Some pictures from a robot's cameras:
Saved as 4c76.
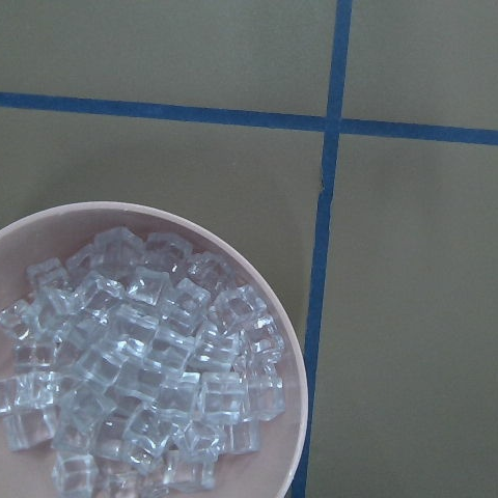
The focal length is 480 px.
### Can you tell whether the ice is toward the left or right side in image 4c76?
Left.

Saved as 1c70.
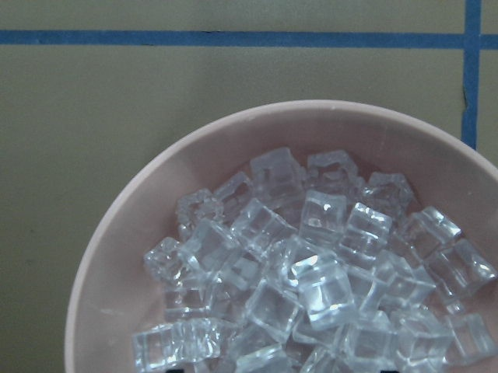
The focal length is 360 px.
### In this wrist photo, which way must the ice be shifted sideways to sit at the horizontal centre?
Left.

